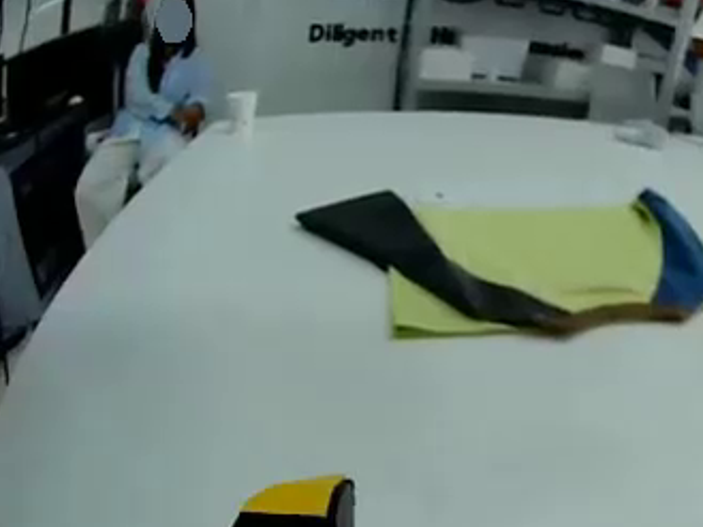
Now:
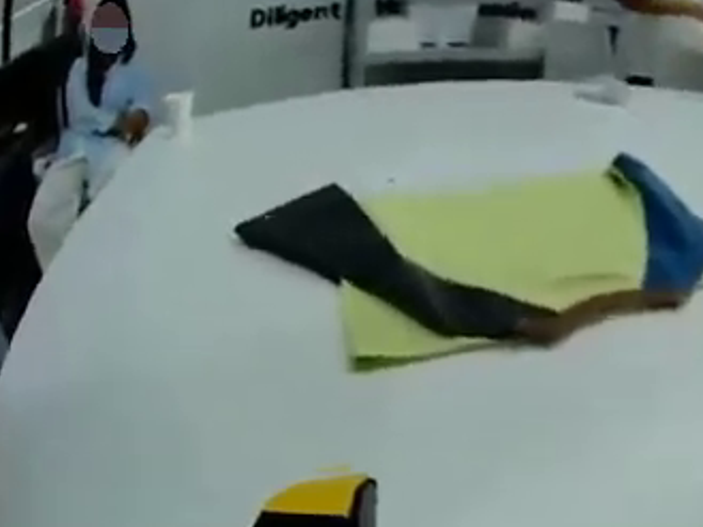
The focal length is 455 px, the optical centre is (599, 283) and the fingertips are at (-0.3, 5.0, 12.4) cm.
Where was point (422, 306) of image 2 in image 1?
[457, 296]
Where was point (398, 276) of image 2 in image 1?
[439, 271]
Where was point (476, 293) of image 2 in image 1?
[505, 291]
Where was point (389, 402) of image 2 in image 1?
[423, 371]
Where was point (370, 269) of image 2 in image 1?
[415, 263]
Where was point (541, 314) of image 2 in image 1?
[556, 313]
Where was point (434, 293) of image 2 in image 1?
[469, 287]
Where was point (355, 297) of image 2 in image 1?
[401, 283]
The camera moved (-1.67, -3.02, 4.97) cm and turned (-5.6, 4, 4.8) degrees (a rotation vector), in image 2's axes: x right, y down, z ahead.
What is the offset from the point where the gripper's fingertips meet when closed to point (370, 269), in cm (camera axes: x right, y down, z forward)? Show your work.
Same point in image 1: (415, 263)
Lens distortion: significant, but it mostly cancels in the depth
Corrected for the turn = (415, 263) rotated by (5.6, -4, -4.8) degrees = (372, 234)
Shift in y = 234 - 269 = -35 px
Pixels from centre = 234 - 283 = -49 px
Depth = (focal length * move down - pixels from centre * move ahead) / shift = (455 * (-3.02) - (-49) * 4.97) / (-35) = (-1374.1 - (-243.53)) / (-35) = -1130.57 / (-35) = 32.3 cm
Right of the camera ≈ -17.8 cm
Down from the camera ≈ -1.0 cm
From the fingertips = (right, down, depth) - fingertips = (-17.8, -1.0, 32.3) - (-0.3, 5.0, 12.4) = (-17.5, -6.0, 19.9) cm
Between the fingers? no
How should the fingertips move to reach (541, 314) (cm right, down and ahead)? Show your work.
Same point in image 1: (556, 313)
Lens distortion: small
Corrected for the turn = (556, 313) rotated by (5.6, -4, -4.8) degrees = (525, 273)
Shift in y = 273 - 314 = -41 px
Pixels from centre = 273 - 283 = -10 px
Depth = (focal length * move down - pixels from centre * move ahead) / shift = (455 * (-3.02) - (-10) * 4.97) / (-41) = (-1374.1 - (-49.7)) / (-41) = -1324.4 / (-41) = 32.3 cm
Right of the camera = (x - centre x) * depth / focal length = (541 - 599) * 32.3 / 455 = -4.1 cm
Down from the camera = (y - centre y) * depth / focal length = (314 - 283) * 32.3 / 455 = 2.2 cm
From the fingertips = (right, down, depth) - fingertips = (-4.1, 2.2, 32.3) - (-0.3, 5.0, 12.4) = (-3.8, -2.8, 19.9) cm
Between the fingers? no
